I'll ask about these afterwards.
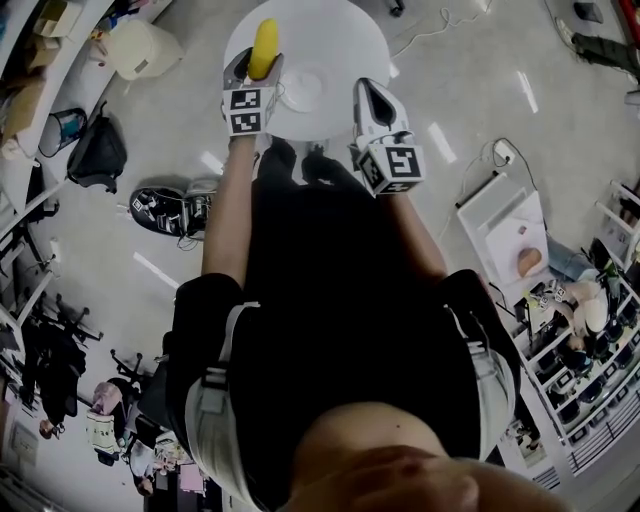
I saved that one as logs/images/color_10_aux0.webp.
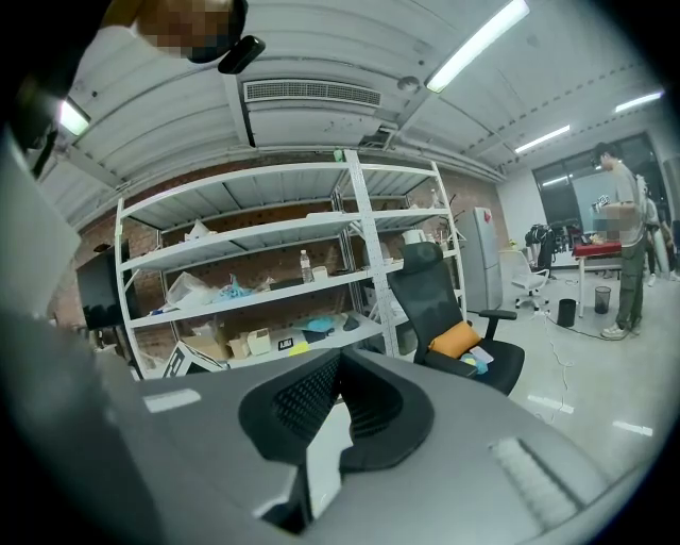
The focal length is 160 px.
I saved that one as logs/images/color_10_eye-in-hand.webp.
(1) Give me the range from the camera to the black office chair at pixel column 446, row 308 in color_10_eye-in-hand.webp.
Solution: 0.90 m
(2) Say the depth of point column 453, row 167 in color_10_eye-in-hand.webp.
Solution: 2.24 m
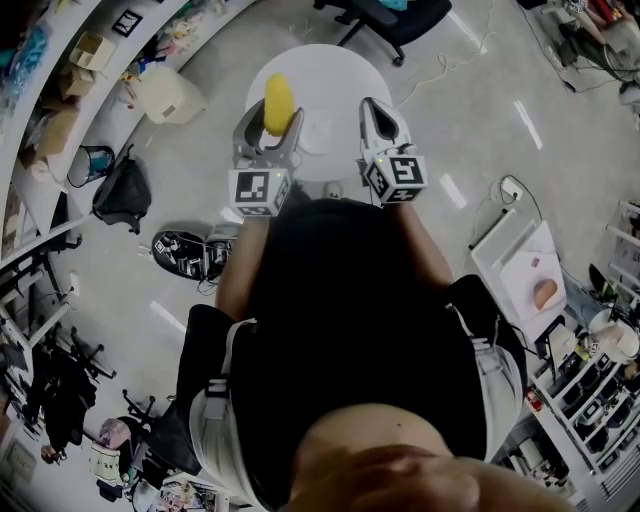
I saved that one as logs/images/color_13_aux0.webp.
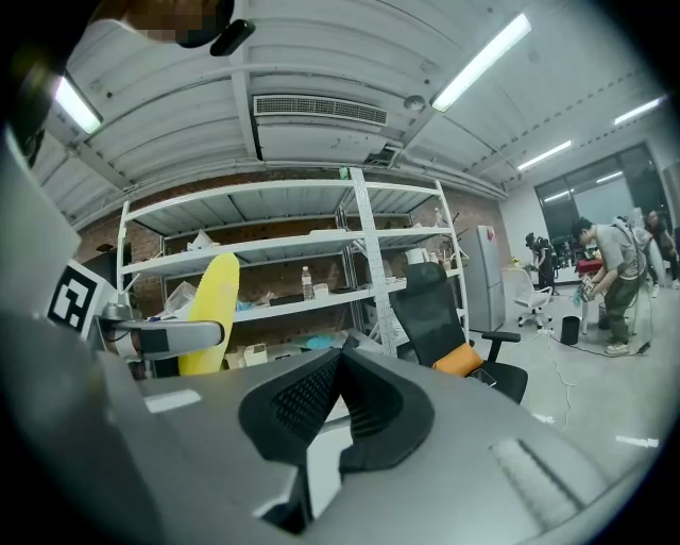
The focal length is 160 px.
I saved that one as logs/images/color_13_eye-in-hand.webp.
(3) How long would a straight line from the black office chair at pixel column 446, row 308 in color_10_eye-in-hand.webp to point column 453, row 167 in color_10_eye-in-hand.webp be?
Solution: 2.81 m
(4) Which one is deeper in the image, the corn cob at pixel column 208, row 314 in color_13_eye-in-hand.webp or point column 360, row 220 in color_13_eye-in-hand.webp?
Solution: point column 360, row 220 in color_13_eye-in-hand.webp
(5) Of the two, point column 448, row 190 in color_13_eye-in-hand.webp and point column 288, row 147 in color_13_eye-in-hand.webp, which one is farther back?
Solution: point column 448, row 190 in color_13_eye-in-hand.webp
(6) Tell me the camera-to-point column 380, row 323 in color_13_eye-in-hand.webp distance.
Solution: 1.09 m
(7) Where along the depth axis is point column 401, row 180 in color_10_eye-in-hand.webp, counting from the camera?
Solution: 1.48 m
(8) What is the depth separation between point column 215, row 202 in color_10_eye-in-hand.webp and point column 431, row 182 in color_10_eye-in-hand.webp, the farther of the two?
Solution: 1.11 m
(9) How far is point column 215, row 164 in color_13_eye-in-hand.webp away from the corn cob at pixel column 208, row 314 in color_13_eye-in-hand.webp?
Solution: 2.09 m
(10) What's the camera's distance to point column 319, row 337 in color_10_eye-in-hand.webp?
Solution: 1.09 m
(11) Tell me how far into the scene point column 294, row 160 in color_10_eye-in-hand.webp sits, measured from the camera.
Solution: 1.62 m
